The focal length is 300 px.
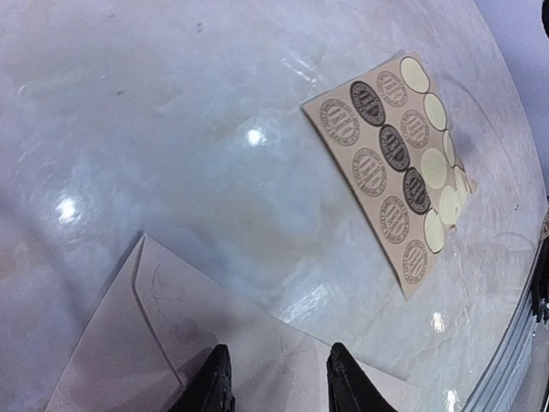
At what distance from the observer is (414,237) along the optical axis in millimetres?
154

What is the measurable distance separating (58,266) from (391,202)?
147 mm

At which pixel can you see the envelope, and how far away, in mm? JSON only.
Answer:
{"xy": [164, 344], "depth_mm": 88}

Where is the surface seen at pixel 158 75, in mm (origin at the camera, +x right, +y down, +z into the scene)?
(-43, -48, 98)

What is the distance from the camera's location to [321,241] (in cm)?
12.4

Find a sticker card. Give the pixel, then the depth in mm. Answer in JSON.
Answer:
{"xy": [386, 164], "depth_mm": 151}

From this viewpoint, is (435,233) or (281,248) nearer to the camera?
(281,248)

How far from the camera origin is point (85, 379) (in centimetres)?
7.3

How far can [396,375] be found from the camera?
0.139m

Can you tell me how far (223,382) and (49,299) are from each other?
6.0cm

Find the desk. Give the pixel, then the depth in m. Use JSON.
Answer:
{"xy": [172, 129], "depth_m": 0.099}

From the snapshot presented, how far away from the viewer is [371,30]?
0.168 meters

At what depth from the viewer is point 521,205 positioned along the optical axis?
28.9 centimetres

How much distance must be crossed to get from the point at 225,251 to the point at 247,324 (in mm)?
28

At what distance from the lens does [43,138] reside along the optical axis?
76 mm

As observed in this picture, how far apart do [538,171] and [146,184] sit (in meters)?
0.571

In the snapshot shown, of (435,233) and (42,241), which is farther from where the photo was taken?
(435,233)

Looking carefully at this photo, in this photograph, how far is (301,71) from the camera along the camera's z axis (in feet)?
0.432

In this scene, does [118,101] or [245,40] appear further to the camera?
[245,40]

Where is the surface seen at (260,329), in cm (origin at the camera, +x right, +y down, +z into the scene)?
(-0.6, 4.5, 10.5)
